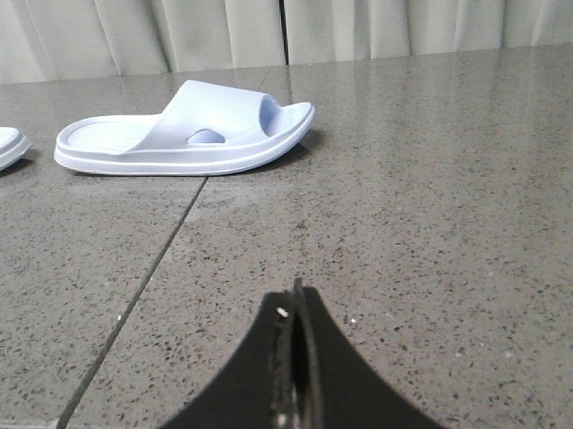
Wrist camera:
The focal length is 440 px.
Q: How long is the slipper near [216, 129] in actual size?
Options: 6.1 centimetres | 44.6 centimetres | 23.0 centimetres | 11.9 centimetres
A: 23.0 centimetres
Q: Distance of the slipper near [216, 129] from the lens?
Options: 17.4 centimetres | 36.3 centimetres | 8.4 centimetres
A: 36.3 centimetres
